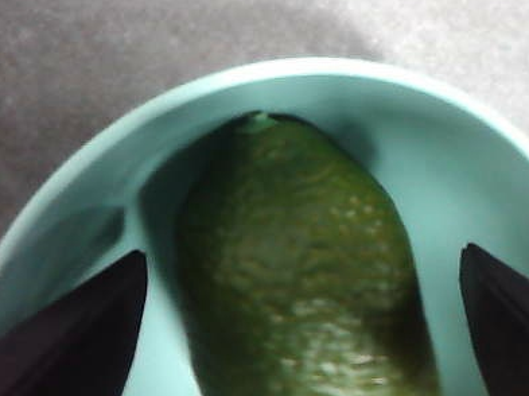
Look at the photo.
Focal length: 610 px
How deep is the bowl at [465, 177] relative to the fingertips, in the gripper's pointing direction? Roughly 21 mm.
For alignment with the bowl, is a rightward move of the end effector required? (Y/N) Y.
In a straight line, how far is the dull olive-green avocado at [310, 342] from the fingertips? About 20 mm straight-line.
